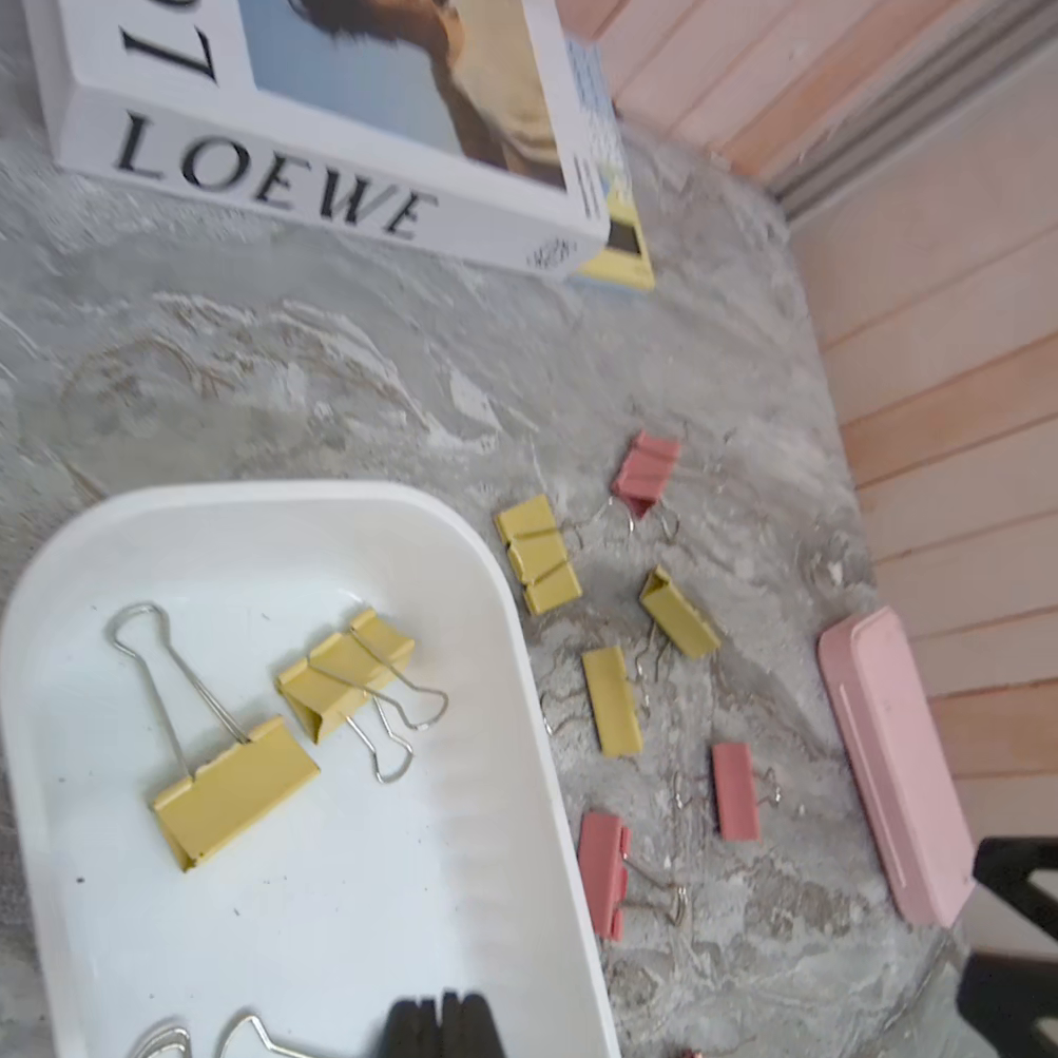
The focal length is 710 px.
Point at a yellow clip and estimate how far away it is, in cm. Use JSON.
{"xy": [670, 608], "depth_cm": 38.9}
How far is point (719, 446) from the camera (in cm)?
47.8
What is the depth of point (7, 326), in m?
0.24
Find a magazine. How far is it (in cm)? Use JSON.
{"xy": [361, 101], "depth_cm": 29.2}
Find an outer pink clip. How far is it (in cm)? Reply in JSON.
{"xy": [726, 756], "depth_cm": 39.8}
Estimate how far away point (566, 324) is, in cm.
40.8
